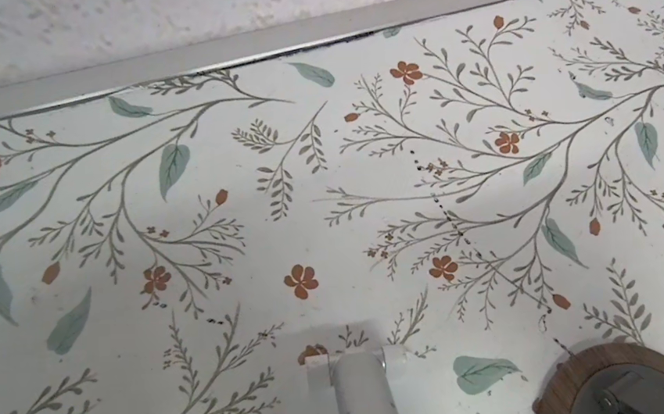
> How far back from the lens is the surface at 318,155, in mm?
Roughly 304 millimeters from the viewpoint.
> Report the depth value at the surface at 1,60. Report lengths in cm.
Looks like 34 centimeters.
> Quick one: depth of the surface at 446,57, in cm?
The depth is 34 centimeters.
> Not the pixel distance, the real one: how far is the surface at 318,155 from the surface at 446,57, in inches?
roughly 4 inches
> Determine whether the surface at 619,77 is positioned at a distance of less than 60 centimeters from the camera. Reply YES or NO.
YES
